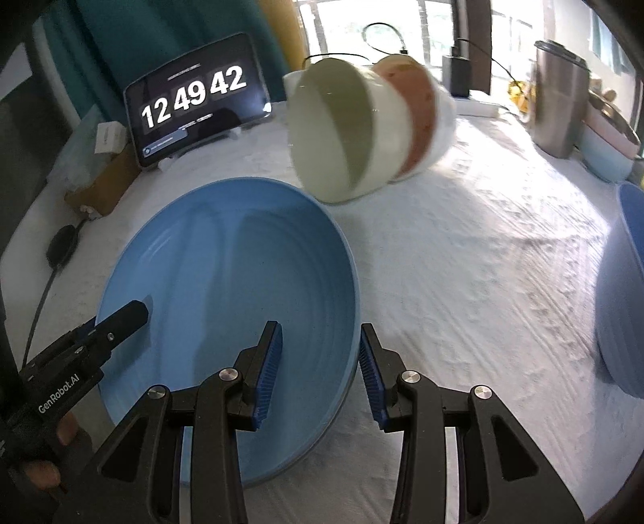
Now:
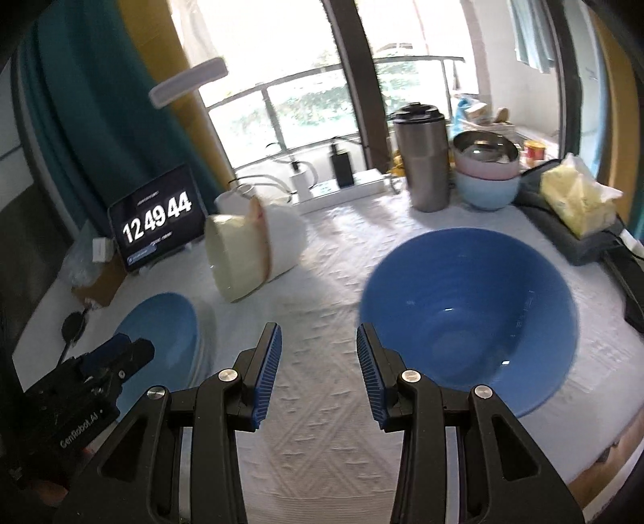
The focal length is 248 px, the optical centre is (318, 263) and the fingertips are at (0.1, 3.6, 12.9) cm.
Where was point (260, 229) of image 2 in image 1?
[408, 97]
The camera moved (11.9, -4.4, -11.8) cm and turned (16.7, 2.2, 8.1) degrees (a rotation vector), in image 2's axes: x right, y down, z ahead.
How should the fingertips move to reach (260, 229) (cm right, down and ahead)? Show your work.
Same point in image 1: (408, 97)
Lens distortion: too large to triangulate
Estimated depth ≈ 29.2 cm
Right of the camera ≈ -7.0 cm
Down from the camera ≈ -4.0 cm
From the fingertips = (right, down, depth) - fingertips = (-7.0, -4.0, 29.2) - (0.1, 3.6, 12.9) = (-7.1, -7.6, 16.3) cm
Between the fingers? no
